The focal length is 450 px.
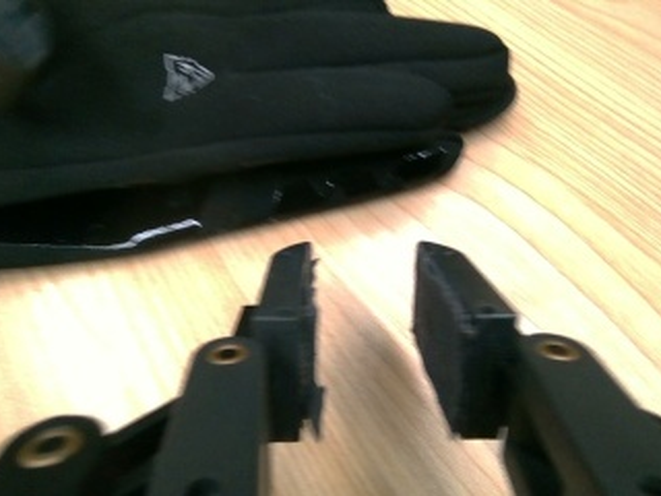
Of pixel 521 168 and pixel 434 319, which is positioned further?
pixel 521 168

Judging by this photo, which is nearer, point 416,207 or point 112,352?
point 112,352

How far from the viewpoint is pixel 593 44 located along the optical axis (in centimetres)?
17.5

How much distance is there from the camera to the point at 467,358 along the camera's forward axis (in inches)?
2.80

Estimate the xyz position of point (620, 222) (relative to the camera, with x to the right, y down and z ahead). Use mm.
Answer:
(89, -8, 138)

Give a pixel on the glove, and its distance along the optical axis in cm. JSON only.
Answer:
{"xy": [199, 114], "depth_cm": 12.6}

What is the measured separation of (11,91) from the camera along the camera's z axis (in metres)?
0.12

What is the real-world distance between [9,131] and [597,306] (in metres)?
0.17

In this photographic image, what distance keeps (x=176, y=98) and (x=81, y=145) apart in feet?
0.10

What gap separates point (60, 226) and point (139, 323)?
3.6cm

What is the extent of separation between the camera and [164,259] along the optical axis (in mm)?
132

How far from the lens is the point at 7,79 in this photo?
0.11 meters

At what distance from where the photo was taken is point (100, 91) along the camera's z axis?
0.12 meters

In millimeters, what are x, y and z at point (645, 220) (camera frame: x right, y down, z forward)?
(97, -9, 138)

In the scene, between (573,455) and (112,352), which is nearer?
(573,455)

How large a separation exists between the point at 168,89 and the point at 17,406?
0.09 metres

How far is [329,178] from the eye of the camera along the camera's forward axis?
0.14 m

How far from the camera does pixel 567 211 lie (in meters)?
0.14
